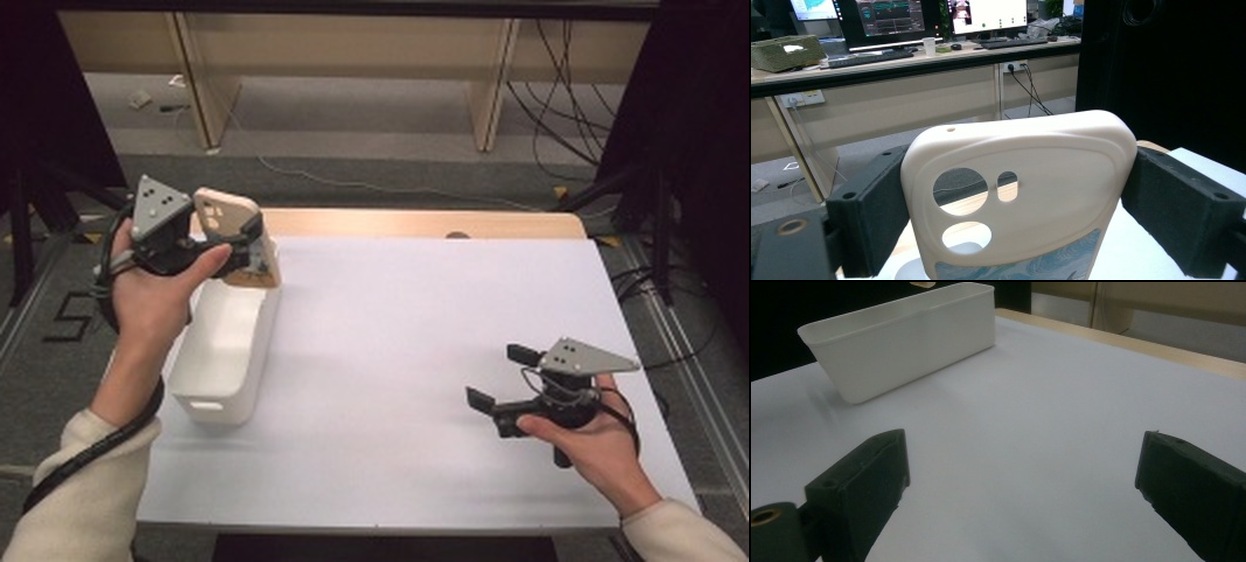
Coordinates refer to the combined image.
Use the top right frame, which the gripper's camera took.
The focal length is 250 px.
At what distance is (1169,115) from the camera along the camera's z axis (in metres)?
1.194

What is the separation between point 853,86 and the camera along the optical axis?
141.3 cm

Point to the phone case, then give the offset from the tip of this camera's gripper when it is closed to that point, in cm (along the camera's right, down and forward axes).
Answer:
(1020, 197), offset (-0.2, 1.2, -2.6)

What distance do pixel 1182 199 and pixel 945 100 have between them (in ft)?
5.421

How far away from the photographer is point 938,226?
8.9 cm

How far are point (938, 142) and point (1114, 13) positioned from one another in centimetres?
144.1

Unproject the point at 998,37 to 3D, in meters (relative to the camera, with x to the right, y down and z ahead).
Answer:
(0.000, -0.789, 1.941)

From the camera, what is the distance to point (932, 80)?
1.561 m

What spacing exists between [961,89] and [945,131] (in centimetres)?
162.4

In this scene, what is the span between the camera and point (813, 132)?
4.714ft

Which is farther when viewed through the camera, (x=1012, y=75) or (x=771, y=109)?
(x=1012, y=75)

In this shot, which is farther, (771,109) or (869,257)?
(771,109)

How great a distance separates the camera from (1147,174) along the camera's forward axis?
84 millimetres

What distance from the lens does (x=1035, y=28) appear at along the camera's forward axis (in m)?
1.936

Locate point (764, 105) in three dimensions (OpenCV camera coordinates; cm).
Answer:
(-118.4, -17.7, 127.4)

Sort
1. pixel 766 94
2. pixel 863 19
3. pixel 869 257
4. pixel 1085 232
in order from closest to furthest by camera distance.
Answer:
pixel 869 257, pixel 1085 232, pixel 766 94, pixel 863 19

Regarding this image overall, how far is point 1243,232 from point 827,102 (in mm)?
1683

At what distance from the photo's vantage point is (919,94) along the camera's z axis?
1.571 meters
